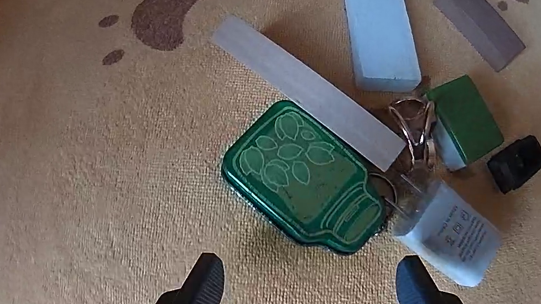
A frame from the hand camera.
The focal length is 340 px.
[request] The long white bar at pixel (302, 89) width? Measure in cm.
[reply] Looks like 1.4 centimetres.
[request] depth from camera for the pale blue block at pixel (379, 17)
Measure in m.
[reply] Its depth is about 0.158 metres.
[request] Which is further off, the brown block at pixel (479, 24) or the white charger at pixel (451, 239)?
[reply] The brown block is further.
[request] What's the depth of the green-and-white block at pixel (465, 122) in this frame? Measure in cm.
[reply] The camera is 14.7 centimetres from the green-and-white block at pixel (465, 122).
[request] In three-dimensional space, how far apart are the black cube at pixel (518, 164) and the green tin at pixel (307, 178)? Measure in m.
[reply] Somewhere around 0.103 metres.
